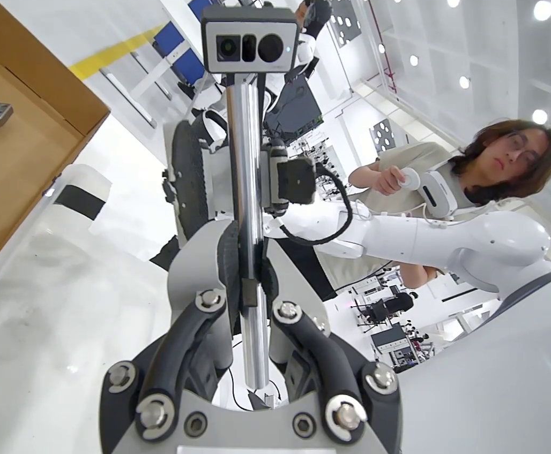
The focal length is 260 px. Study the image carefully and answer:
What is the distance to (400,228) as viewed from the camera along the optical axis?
521 mm

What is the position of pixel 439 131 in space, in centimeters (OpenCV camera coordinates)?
(309.2, -179.7, 516.8)

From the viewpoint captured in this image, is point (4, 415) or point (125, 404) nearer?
point (125, 404)

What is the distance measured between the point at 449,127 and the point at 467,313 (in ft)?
11.210

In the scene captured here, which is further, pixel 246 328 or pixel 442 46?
pixel 442 46

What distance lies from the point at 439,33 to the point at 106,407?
5935 mm

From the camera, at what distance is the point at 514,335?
33.8 cm

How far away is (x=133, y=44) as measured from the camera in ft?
7.641

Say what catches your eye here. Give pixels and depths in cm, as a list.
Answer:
- metal rod (242, 172): 11.8 cm

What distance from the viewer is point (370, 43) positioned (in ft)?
18.784

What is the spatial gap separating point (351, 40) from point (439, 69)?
1.951 meters

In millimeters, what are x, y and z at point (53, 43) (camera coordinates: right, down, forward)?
(-1314, -1109, 1381)

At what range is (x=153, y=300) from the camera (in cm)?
34.8

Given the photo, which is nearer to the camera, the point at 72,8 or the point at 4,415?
the point at 4,415

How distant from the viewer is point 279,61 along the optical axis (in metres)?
0.186

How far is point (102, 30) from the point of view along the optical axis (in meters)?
1.937

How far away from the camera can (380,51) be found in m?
5.705

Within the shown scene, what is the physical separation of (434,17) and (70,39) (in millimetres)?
5091
